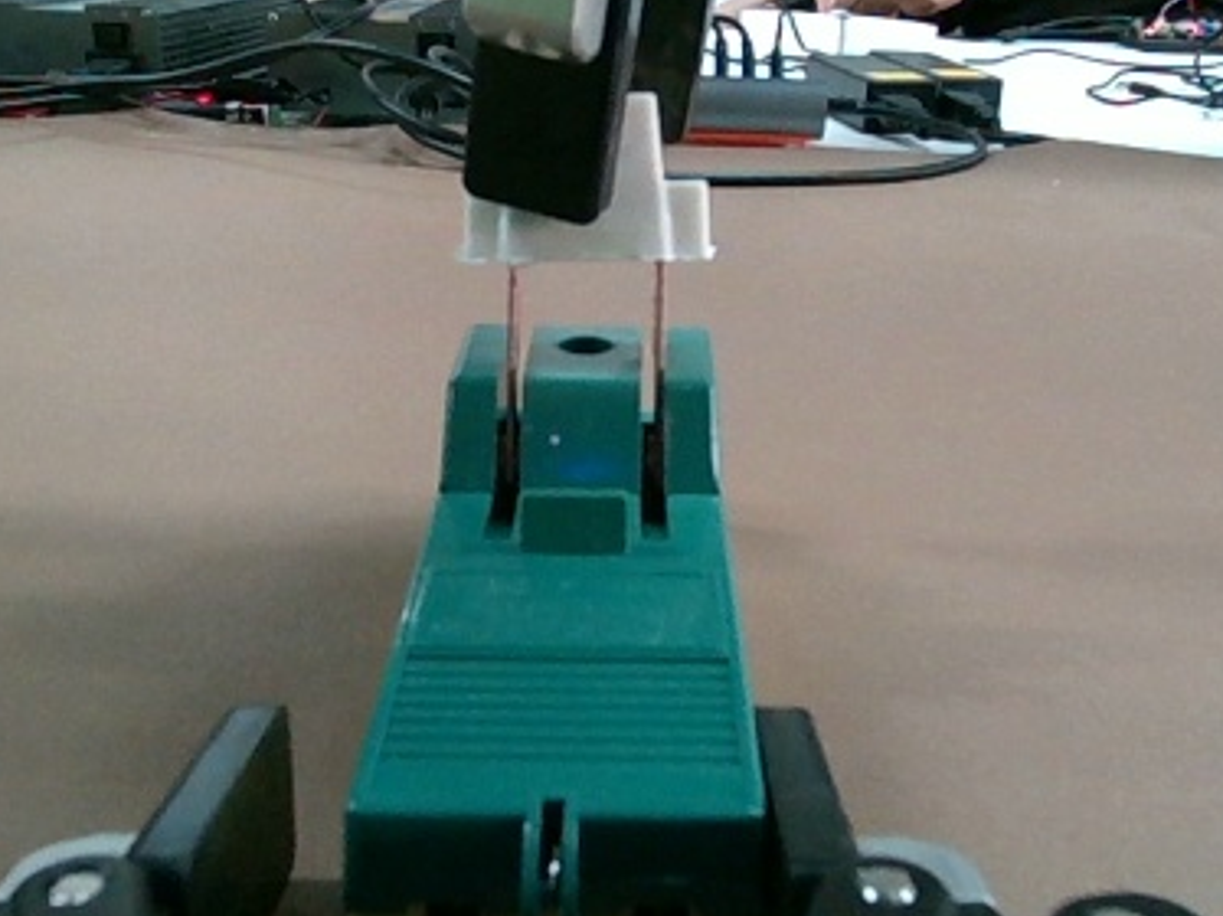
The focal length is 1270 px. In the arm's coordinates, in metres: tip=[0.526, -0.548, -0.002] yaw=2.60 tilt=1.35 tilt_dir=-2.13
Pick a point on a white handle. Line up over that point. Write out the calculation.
White handle: at (632, 224)
Going straight down, the gripper lands at: (541, 812)
Error right in the picture ≈ 0.011 m
Error up in the picture ≈ 0.056 m
Picture right, in the arm's axes = (cos(yaw), sin(yaw)) = (cos(2.60), sin(2.60)) = (-0.857, 0.516)
Picture up, in the arm's axes = (-sin(yaw), cos(yaw)) = (-0.516, -0.857)
Move = error right × picture right + error up × picture up = 0.011 × (-0.857, 0.516) + 0.056 × (-0.516, -0.857) = (-0.038, -0.042) m
Target = tip + move = (0.526, -0.548) + (-0.038, -0.042) = (0.488, -0.590) m
Length of the move = √((-0.038)² + (-0.042)²) = 0.057 m
Already lined up (within 0.02 m)? 0.057 ≥ 0.02, so no
